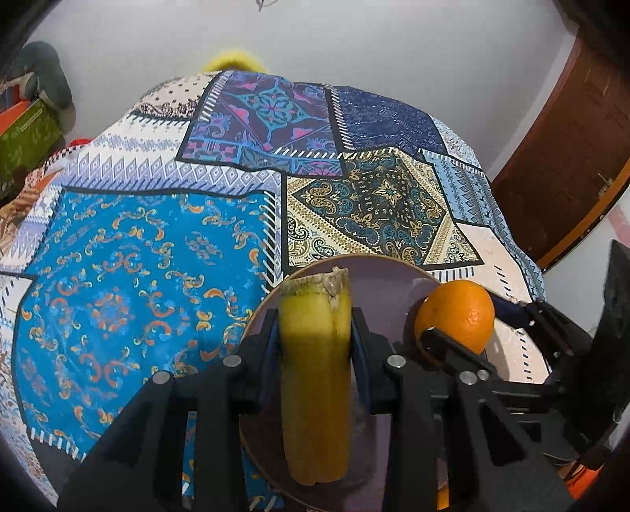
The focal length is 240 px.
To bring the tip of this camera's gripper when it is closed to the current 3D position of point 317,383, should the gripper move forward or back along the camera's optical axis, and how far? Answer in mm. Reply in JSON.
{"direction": "back", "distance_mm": 42}

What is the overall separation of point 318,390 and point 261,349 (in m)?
0.03

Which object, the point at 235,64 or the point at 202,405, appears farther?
the point at 235,64

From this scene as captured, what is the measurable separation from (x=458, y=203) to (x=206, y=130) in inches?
14.29

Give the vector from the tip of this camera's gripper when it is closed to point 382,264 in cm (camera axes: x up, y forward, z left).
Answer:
(2.7, 5.4, -5.2)

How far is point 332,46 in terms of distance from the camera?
78.1 centimetres

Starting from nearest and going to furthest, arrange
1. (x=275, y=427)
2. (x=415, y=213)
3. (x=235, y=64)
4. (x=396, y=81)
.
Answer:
1. (x=275, y=427)
2. (x=415, y=213)
3. (x=235, y=64)
4. (x=396, y=81)

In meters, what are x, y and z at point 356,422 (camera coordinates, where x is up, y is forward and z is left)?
(-0.108, 0.126, -0.026)

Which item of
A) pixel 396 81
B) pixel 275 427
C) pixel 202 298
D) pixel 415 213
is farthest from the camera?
pixel 396 81

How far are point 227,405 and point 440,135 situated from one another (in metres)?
0.49

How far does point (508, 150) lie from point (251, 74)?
2095 millimetres

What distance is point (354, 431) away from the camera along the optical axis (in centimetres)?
12.3

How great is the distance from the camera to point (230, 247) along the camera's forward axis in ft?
0.59

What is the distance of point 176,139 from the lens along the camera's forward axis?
0.728 feet

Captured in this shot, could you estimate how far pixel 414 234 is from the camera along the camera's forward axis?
9.96 inches

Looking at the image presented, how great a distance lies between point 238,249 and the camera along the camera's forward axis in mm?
179

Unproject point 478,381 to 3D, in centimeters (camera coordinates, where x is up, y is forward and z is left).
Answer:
(-4.3, 6.1, -5.5)

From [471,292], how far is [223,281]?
0.556 ft

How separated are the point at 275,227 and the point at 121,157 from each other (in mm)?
202

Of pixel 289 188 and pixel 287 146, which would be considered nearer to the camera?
pixel 289 188

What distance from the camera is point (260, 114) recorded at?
11.34 inches

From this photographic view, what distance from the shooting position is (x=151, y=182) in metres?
0.20

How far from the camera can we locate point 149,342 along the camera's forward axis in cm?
12.0

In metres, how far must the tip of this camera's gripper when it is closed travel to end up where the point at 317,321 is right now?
0.04

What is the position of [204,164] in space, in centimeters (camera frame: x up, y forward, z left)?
(9.5, 22.6, 11.8)

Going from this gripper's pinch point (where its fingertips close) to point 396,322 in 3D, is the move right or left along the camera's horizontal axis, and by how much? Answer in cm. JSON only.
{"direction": "right", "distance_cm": 6.1}

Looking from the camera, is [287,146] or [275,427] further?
[287,146]
